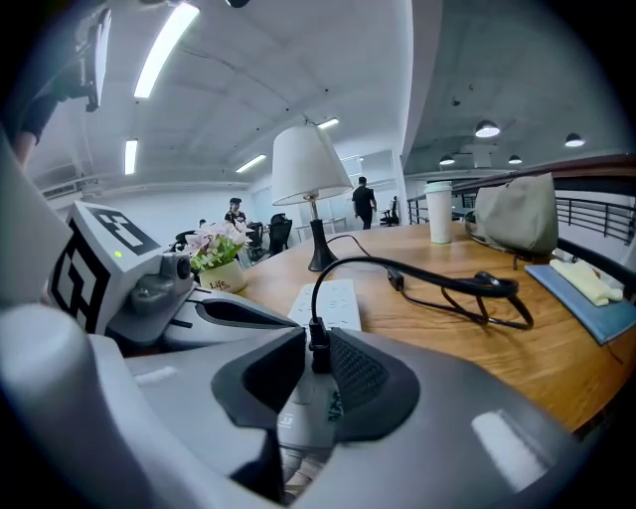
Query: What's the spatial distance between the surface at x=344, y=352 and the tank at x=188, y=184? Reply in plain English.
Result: I don't see any tank in this image.
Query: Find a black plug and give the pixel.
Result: x=316, y=350
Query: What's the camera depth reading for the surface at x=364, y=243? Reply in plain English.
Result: About 23.7 in.
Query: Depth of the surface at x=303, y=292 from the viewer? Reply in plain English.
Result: Maybe 9.3 in.
